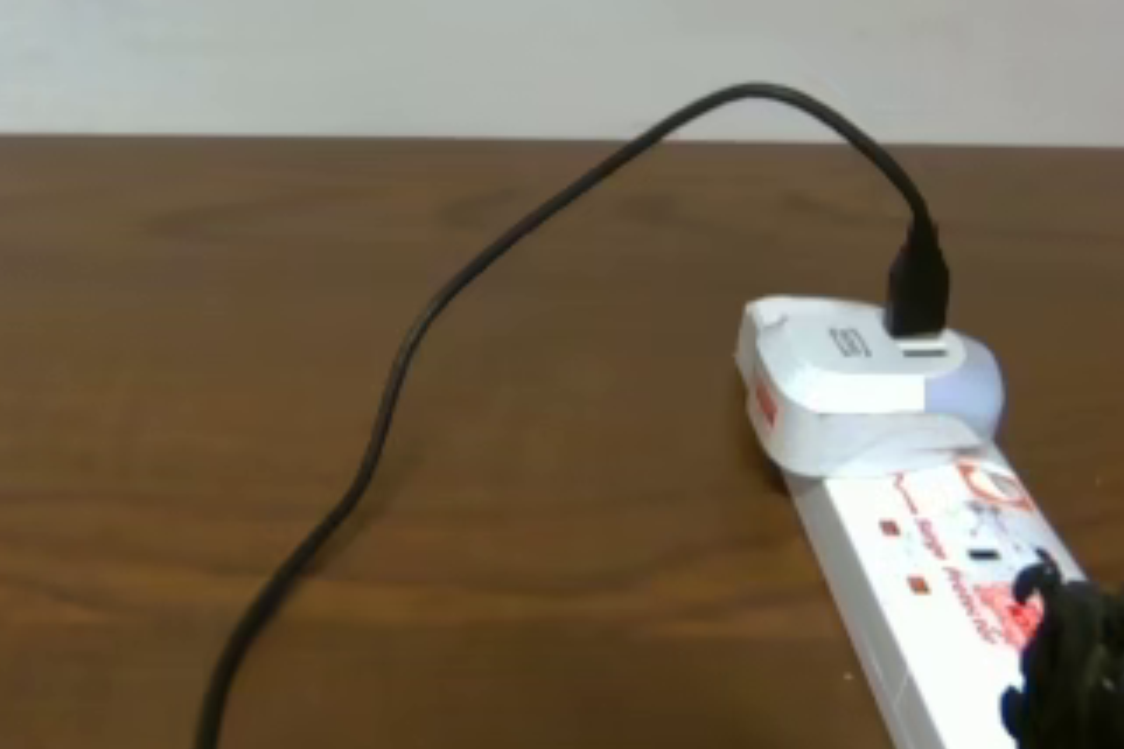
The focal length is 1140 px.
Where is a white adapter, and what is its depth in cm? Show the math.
Pixel: (873, 407)
Opposite edges: (836, 596), (1038, 508)
Size in the image = sqrt((1038 - 836)^2 + (596 - 508)^2) = 220 px
Real size ≈ 6.4 cm
Depth = focal length * real size / size in the image = 1140 * 6.4 / 220 = 33.2 cm
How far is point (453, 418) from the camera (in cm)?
40.5
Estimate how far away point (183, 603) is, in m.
0.33
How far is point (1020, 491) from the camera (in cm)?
33.3
